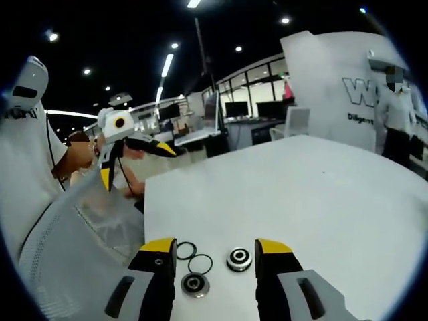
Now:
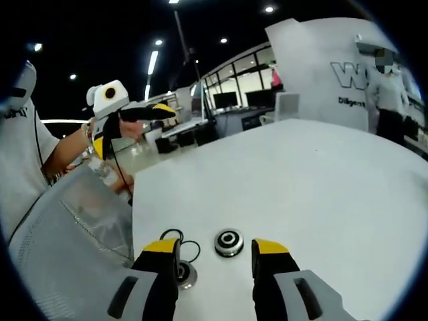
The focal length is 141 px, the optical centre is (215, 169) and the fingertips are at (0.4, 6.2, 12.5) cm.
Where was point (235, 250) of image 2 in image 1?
[245, 266]
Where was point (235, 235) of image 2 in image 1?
[246, 253]
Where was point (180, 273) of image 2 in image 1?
[194, 283]
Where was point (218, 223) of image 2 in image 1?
[229, 240]
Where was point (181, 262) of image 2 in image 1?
[195, 274]
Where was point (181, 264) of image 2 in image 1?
[196, 276]
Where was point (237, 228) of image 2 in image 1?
[247, 246]
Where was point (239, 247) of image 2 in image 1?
[248, 264]
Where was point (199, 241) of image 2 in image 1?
[212, 256]
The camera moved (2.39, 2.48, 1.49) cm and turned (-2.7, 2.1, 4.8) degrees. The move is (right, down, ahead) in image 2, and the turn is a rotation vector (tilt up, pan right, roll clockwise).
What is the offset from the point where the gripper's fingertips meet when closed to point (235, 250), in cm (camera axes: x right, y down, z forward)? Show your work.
Match in image 1: (245, 266)
Lens distortion: too large to triangulate
Depth: about 16.5 cm
Right of the camera: about 2.6 cm
Down from the camera: about 10.7 cm
From the fingertips = (right, down, depth) - fingertips = (2.6, 10.7, 16.5) - (0.4, 6.2, 12.5) = (2.2, 4.5, 4.0) cm
If I closed now, would that point be between the fingertips? no
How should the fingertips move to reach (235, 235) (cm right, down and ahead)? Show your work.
Match in image 1: (246, 253)
Lens distortion: too large to triangulate
Depth: about 18.2 cm
Right of the camera: about 2.8 cm
Down from the camera: about 9.2 cm
From the fingertips = (right, down, depth) - fingertips = (2.8, 9.2, 18.2) - (0.4, 6.2, 12.5) = (2.4, 3.0, 5.7) cm
If I closed now, would that point be between the fingertips? no
